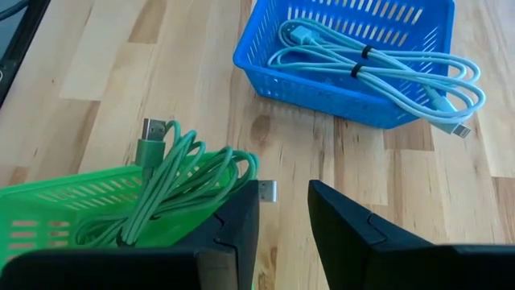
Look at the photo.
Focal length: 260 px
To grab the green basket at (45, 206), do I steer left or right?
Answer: Left
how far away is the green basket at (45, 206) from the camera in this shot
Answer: 0.183 m
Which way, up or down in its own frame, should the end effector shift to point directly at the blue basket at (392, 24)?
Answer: Up
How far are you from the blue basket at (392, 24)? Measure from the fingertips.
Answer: 0.217 m
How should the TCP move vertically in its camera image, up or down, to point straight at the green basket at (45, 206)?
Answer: Down
